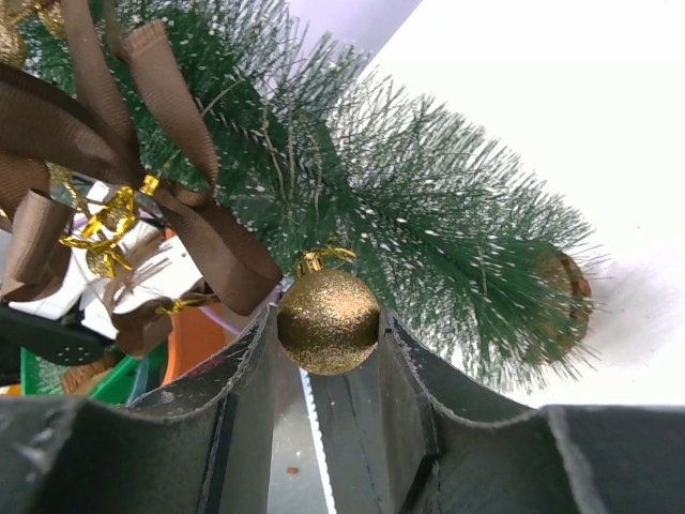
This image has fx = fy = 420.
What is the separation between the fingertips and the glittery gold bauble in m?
0.008 m.

